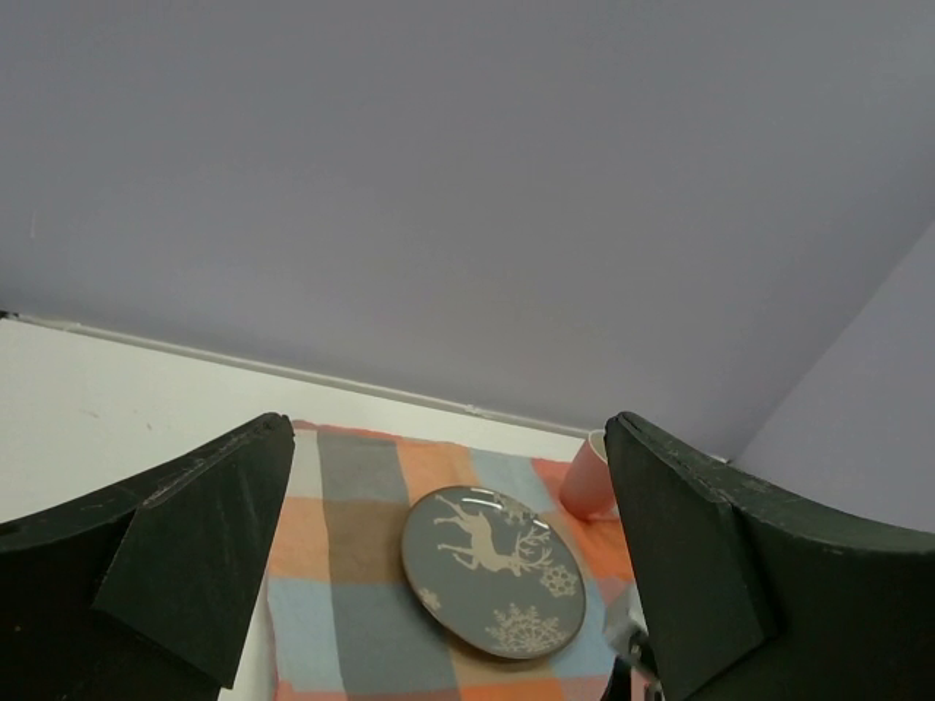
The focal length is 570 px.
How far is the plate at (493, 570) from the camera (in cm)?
58.1
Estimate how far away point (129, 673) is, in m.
0.08
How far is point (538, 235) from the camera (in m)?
0.74
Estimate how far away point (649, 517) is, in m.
0.12
